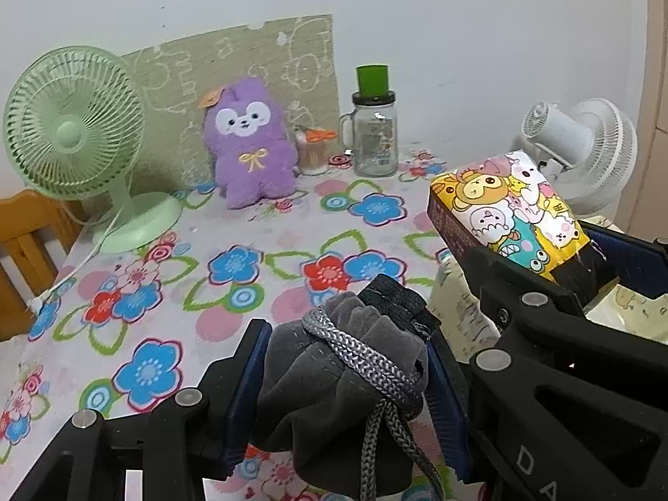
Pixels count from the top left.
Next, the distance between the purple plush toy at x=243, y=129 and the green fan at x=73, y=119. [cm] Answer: 27.8 cm
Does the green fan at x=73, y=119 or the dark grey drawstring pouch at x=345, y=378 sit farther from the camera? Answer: the green fan
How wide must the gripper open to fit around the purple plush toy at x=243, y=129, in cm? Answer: 13.1 cm
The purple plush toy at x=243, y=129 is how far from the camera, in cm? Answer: 56.0 cm
